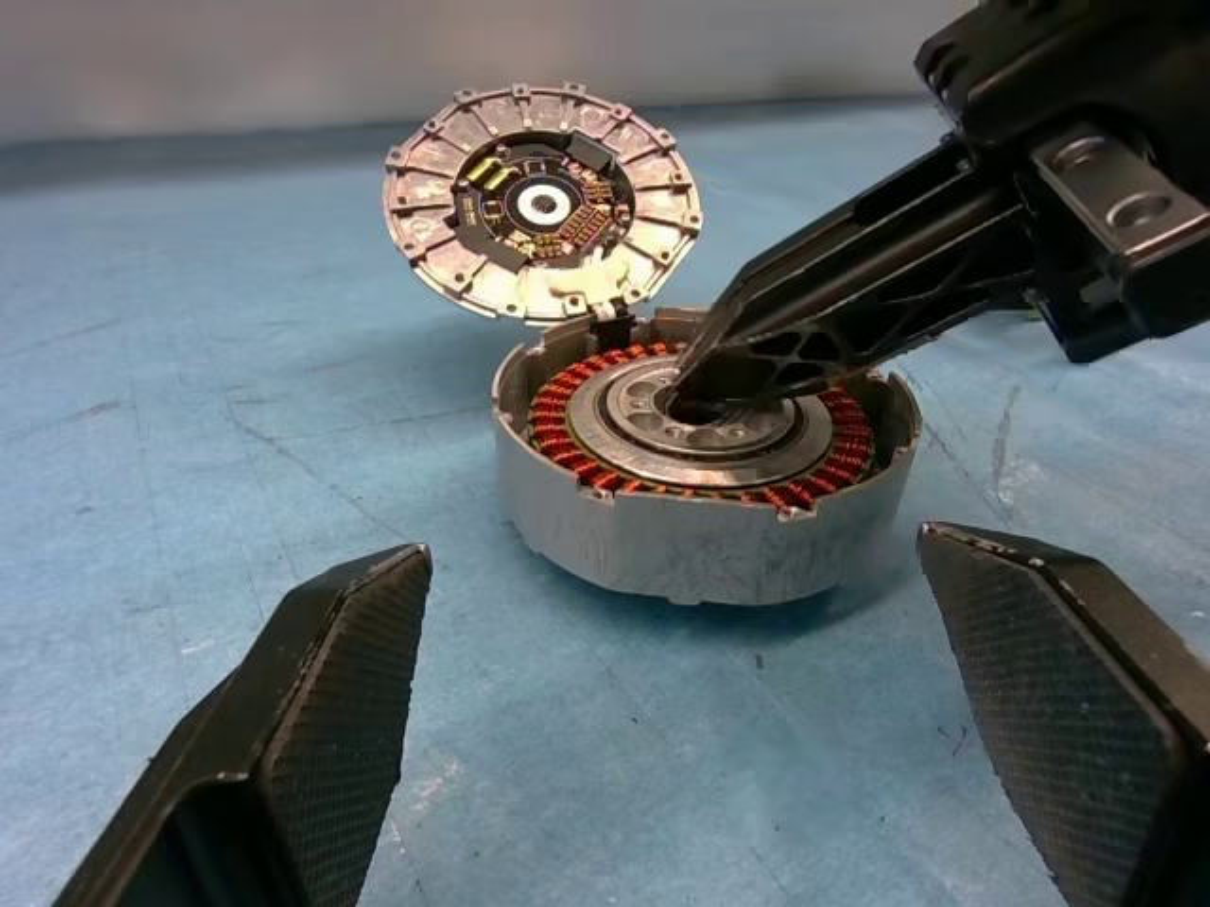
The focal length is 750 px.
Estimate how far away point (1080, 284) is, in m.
0.119
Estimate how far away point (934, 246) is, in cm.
12.5
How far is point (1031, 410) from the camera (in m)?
0.229
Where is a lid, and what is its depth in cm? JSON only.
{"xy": [539, 206], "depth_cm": 21.7}
